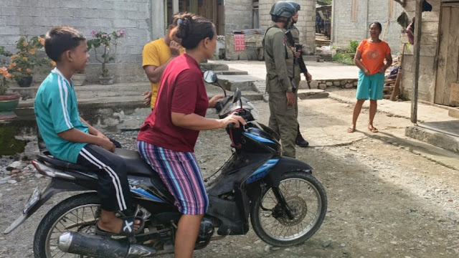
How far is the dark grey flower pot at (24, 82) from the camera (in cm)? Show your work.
Edge pixels: (16, 81), (32, 81)
Real span ≈ 29.2 cm
Span in pixels = 32 - 16 = 16 px
Focal length ≈ 450 px
Depth = focal length · real span / span in pixels = 450 · 29.2 / 16 = 821.2 cm
